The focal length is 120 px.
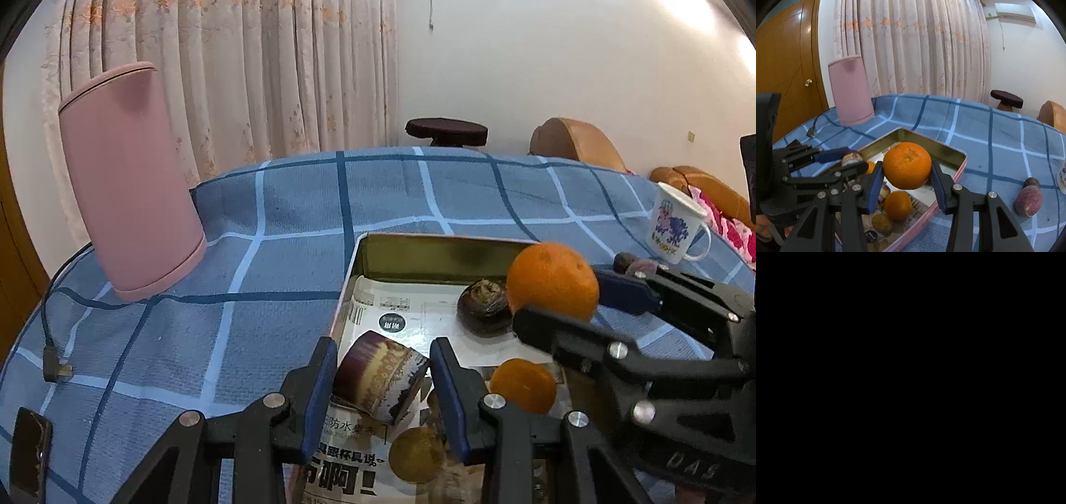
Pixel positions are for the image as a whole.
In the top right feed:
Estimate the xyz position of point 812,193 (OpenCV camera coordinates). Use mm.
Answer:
(-80, 53, 64)

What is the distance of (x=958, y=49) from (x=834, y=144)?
1725mm

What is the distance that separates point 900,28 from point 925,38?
29.5cm

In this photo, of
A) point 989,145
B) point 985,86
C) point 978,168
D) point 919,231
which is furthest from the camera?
point 985,86

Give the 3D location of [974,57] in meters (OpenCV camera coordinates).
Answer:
(1.048, -1.129, 1.565)

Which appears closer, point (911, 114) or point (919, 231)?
point (919, 231)

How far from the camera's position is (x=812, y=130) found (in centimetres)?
32.5

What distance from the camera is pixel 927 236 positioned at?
10.3 cm

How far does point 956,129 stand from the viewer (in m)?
0.302

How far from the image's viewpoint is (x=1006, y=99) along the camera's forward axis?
1400 mm

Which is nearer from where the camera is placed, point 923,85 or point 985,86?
point 923,85

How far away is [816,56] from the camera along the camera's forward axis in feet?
2.219

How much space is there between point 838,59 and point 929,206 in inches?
16.29

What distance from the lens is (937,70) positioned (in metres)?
1.250

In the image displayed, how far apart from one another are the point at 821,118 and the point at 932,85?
1.224m

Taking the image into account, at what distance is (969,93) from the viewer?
1.782 m

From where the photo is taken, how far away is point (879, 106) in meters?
0.452
